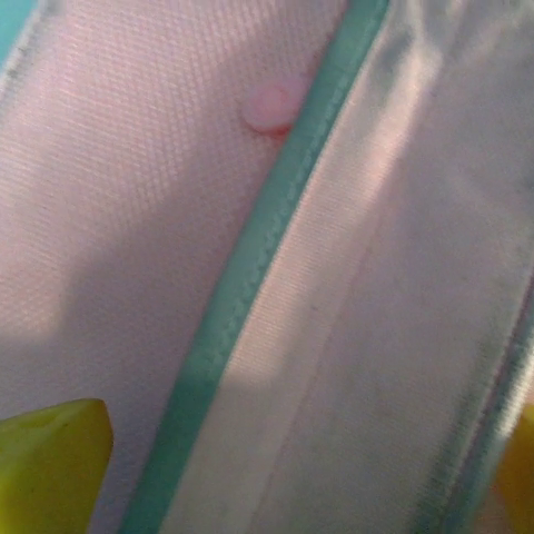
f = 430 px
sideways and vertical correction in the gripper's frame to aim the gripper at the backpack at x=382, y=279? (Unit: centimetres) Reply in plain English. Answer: To line the gripper up with the backpack at x=382, y=279 in its own frame, it should move 1.8 cm right and 2.8 cm up.
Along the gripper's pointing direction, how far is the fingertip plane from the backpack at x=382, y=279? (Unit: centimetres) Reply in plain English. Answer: The fingertips would draw even with the backpack at x=382, y=279 after a forward move of 1.5 cm.
